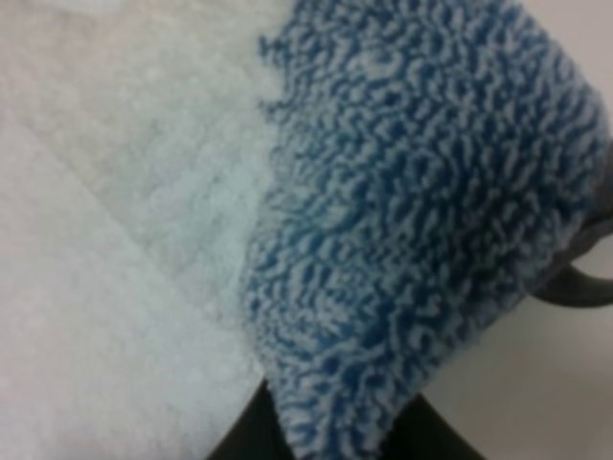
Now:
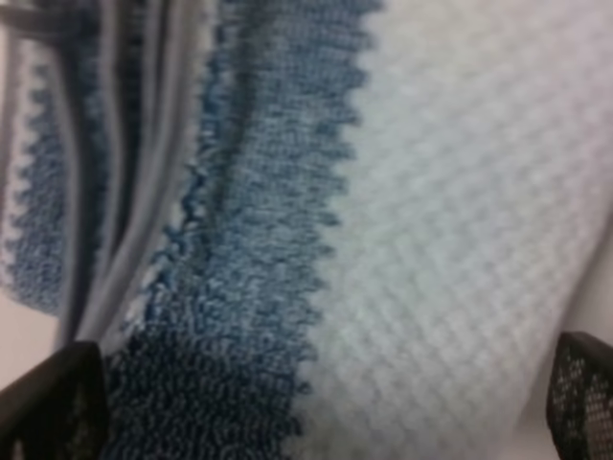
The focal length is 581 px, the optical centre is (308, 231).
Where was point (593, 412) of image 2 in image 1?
on the gripper
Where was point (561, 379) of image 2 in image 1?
on the gripper
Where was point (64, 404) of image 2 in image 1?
on the gripper
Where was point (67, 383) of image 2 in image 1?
on the gripper
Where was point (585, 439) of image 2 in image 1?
on the gripper
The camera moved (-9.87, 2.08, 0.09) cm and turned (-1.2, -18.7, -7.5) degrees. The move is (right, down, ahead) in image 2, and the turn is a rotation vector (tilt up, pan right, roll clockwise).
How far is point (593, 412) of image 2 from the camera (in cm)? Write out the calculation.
Same point in image 1: it moves with the camera, so can't triangulate
Depth by eye ≈ 10.3 cm
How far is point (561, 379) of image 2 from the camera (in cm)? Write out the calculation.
Same point in image 1: it moves with the camera, so can't triangulate
Depth by eye ≈ 11.7 cm
